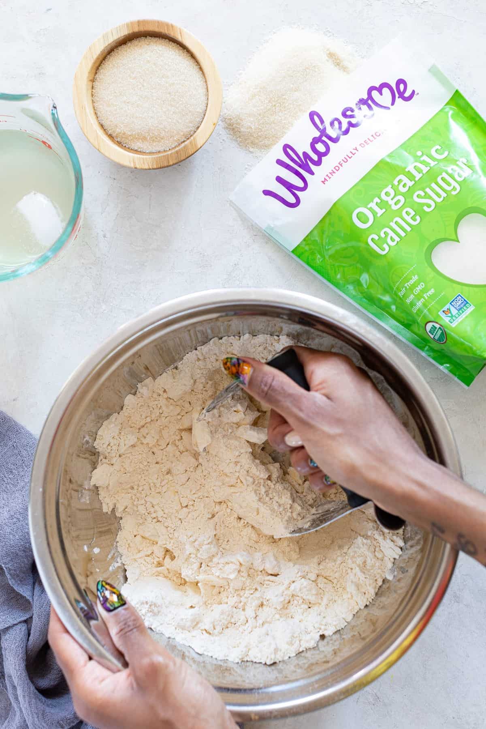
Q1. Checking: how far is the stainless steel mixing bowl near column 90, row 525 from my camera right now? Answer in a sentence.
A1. The stainless steel mixing bowl near column 90, row 525 appears at a camera distance of 554 mm.

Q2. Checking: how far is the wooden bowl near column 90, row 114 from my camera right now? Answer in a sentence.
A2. The wooden bowl near column 90, row 114 appears at a camera distance of 560 mm.

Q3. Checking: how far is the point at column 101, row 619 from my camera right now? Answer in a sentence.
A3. The point at column 101, row 619 appears at a camera distance of 512 mm.

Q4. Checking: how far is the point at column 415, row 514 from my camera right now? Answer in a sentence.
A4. The point at column 415, row 514 appears at a camera distance of 472 mm.

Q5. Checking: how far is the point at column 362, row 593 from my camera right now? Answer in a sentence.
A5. The point at column 362, row 593 appears at a camera distance of 545 mm.

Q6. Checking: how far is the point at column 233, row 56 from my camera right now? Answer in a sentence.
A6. The point at column 233, row 56 appears at a camera distance of 601 mm.

